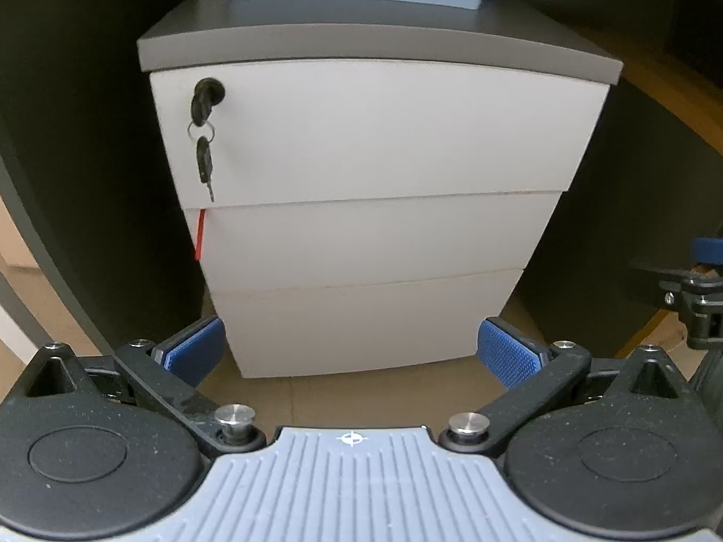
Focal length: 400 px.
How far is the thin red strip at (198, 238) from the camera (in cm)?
35.4
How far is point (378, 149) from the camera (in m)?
0.318
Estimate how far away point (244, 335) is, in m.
0.495
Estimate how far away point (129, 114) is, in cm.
37.7
